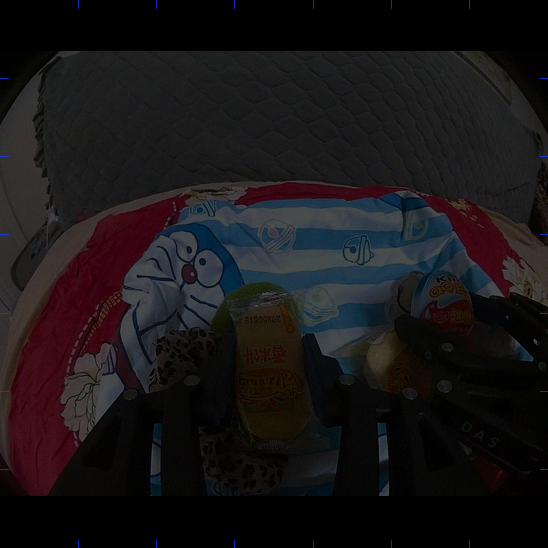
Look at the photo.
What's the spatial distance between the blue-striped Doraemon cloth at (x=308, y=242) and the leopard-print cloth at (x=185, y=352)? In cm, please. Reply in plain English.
A straight line from the blue-striped Doraemon cloth at (x=308, y=242) to the leopard-print cloth at (x=185, y=352) would be 14.6 cm long.

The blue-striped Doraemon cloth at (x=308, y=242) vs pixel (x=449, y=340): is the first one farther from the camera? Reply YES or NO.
YES

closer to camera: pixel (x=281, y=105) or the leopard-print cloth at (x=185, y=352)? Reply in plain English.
From the camera's viewpoint, the closer of pixel (x=281, y=105) and the leopard-print cloth at (x=185, y=352) is the leopard-print cloth at (x=185, y=352).

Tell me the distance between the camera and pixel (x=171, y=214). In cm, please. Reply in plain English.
By my estimate, pixel (x=171, y=214) is 26.0 cm from the camera.

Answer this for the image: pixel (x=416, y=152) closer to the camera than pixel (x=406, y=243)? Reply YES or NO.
NO

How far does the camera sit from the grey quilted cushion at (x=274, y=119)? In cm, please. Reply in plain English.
The range from the camera to the grey quilted cushion at (x=274, y=119) is 31.2 cm.

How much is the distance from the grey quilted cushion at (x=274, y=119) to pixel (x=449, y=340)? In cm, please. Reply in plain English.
The segment joining the grey quilted cushion at (x=274, y=119) and pixel (x=449, y=340) has a length of 42.5 cm.

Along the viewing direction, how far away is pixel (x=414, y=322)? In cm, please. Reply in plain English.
Pixel (x=414, y=322) sits 10.6 cm from the camera.

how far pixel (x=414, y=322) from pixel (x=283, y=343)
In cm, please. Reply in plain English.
As the crow flies, pixel (x=414, y=322) to pixel (x=283, y=343) is 8.1 cm.

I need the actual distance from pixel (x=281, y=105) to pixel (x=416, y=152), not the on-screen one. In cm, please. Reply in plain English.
Straight-line distance, pixel (x=281, y=105) to pixel (x=416, y=152): 33.1 cm.

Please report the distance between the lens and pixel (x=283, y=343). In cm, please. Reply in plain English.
From the lens, pixel (x=283, y=343) is about 11.2 cm away.

